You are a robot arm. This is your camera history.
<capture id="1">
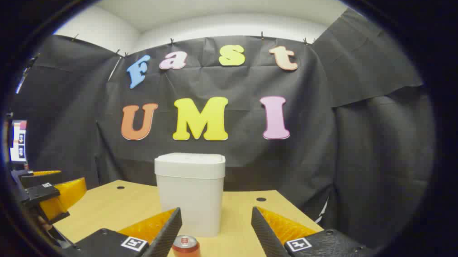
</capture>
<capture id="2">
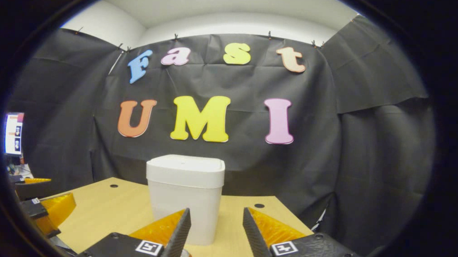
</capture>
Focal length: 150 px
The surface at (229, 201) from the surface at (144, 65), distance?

About 124.9 cm.

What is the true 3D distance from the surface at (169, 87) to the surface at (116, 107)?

About 45.4 cm.

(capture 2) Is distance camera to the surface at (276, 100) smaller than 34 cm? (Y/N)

N.

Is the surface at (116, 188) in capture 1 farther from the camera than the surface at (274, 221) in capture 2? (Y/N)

Y.

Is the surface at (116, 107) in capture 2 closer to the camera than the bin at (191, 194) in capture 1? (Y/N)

N.

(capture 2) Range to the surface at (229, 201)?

About 69.8 cm.

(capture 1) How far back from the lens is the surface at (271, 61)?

About 92.2 cm.

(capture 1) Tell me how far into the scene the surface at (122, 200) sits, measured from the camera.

About 49.2 cm.

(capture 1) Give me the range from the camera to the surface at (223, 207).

About 58.5 cm.

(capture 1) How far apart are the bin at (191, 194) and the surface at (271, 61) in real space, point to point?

About 104.1 cm.

